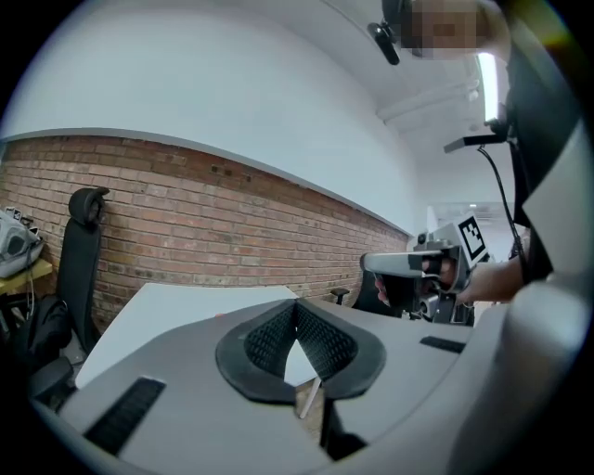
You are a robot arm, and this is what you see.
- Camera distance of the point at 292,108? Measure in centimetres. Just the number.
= 69.9
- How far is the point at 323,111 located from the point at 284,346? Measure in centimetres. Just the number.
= 127.3
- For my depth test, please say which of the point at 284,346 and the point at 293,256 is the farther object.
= point at 293,256
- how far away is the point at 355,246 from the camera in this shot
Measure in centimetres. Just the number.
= 134.0
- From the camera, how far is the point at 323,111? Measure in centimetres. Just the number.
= 83.6
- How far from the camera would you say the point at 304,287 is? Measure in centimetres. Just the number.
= 102.1
